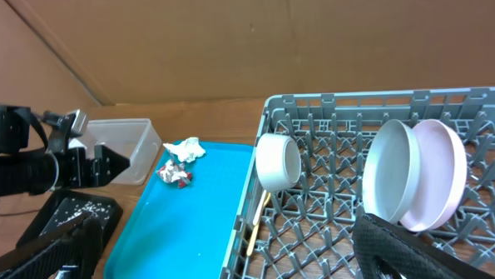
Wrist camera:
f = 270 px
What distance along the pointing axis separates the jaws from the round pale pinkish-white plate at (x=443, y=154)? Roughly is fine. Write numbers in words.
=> Twenty-eight centimetres.
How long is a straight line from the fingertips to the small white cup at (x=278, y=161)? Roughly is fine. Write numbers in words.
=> Forty centimetres.
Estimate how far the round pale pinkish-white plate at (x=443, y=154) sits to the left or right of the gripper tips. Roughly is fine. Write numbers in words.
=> Right: thirty-two centimetres.
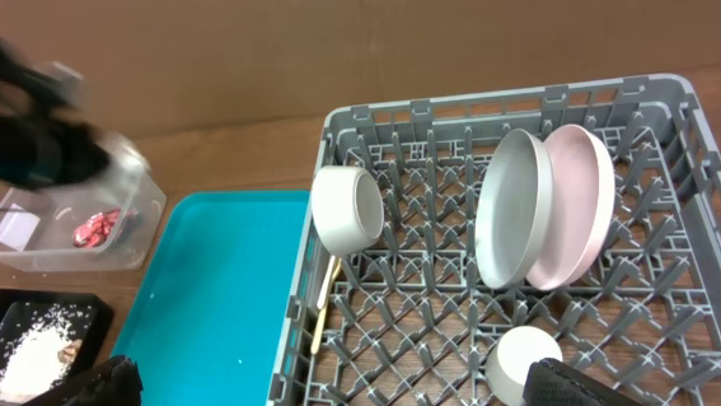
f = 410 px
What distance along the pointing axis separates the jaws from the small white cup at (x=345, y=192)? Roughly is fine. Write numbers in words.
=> Thirty-eight centimetres.
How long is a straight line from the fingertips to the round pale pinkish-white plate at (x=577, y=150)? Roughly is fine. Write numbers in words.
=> Forty-four centimetres.
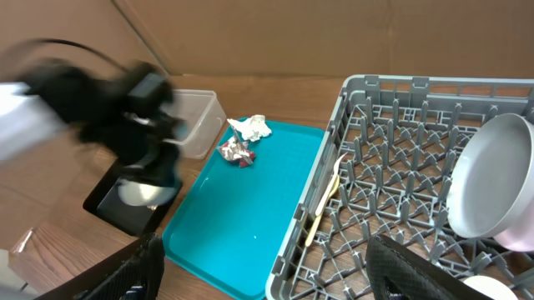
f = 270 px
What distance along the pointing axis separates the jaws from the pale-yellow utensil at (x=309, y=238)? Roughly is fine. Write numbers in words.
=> Thirty-one centimetres.
